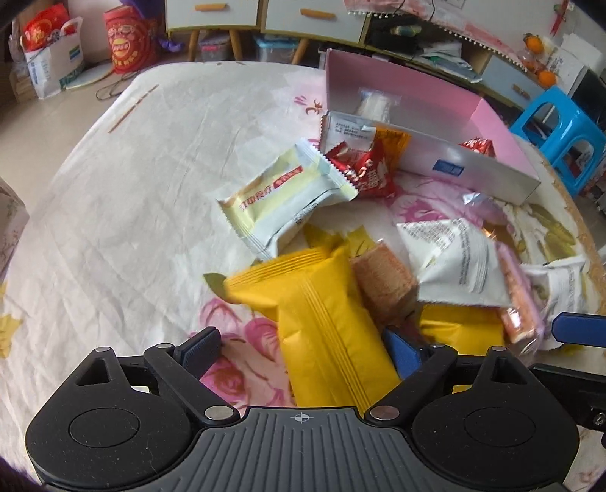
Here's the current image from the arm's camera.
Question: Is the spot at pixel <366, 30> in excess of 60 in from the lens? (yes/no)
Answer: No

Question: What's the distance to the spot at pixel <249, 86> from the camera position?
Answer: 295 mm

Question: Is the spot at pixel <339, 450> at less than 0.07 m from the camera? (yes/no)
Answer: Yes

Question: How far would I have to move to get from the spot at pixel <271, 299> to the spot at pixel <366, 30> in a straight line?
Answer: 1115 mm

